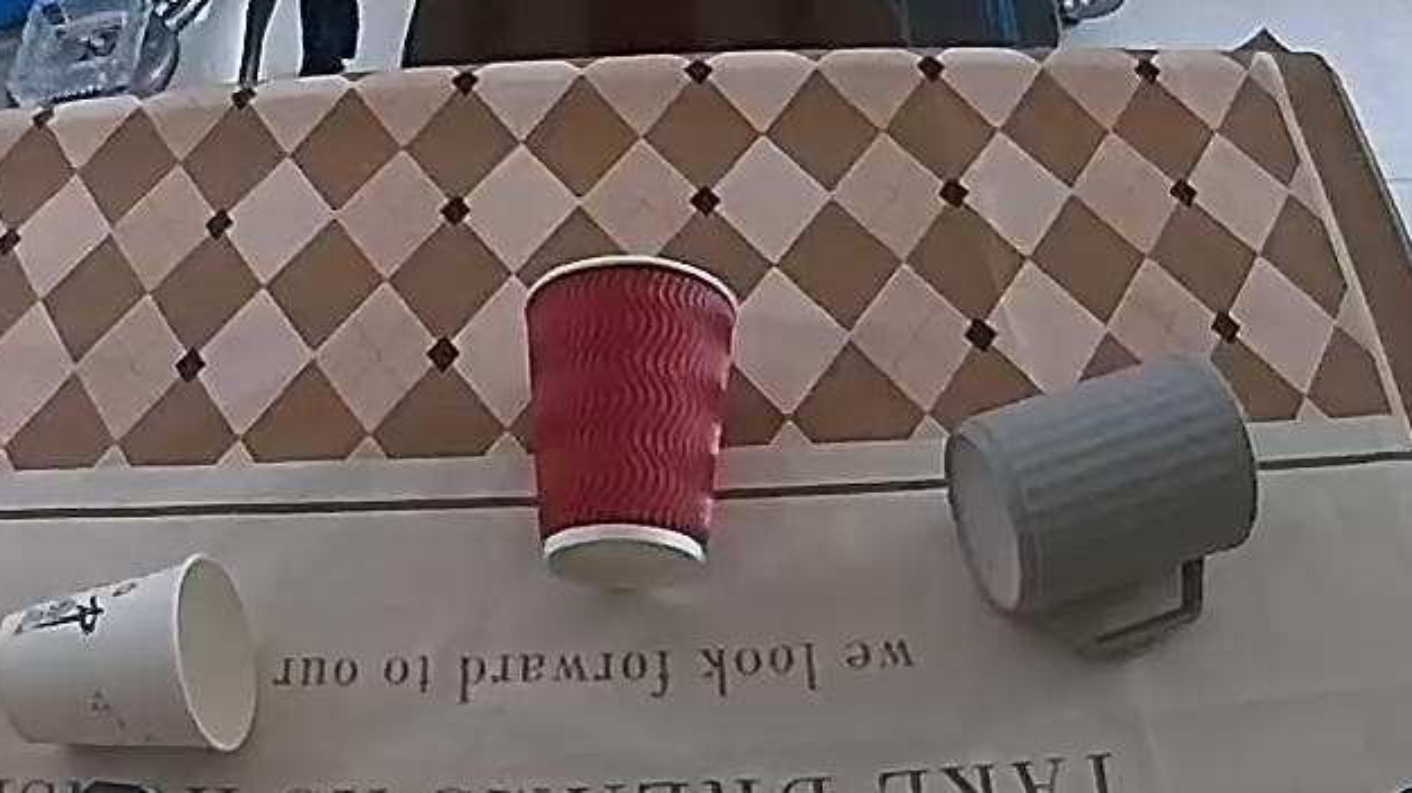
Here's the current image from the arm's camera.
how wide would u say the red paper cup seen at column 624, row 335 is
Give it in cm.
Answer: 7.5 centimetres.
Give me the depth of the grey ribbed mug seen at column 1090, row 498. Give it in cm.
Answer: 50.1 centimetres.
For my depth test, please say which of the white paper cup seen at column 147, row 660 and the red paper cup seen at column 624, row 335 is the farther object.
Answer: The red paper cup.
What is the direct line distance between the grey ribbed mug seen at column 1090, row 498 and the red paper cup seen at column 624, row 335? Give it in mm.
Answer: 186 millimetres.
